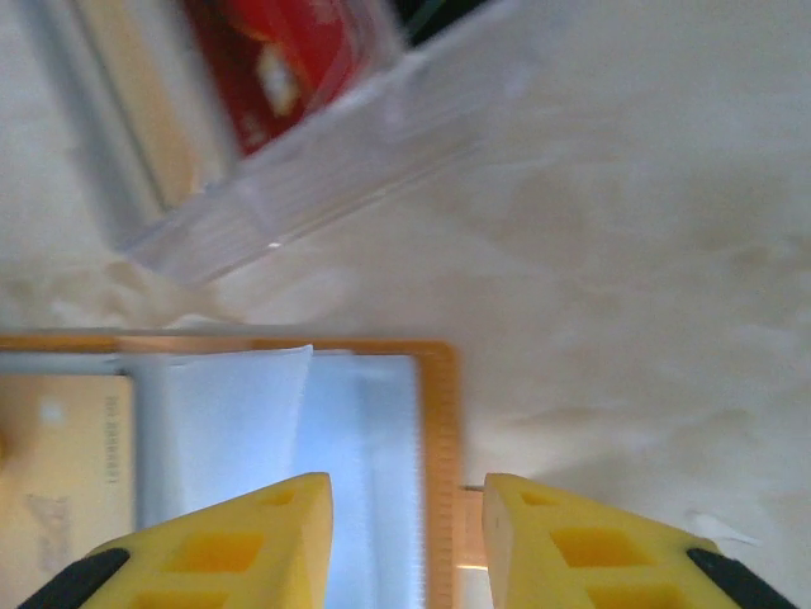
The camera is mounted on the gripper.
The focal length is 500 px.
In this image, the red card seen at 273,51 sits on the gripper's left.
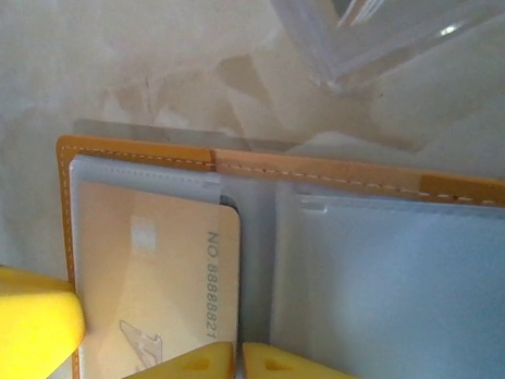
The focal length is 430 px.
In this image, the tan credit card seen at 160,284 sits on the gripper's left.
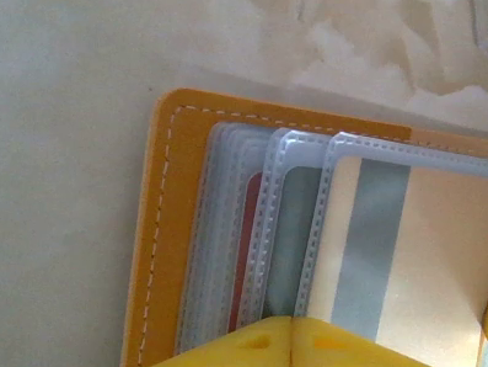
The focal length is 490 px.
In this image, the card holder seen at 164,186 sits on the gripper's left.
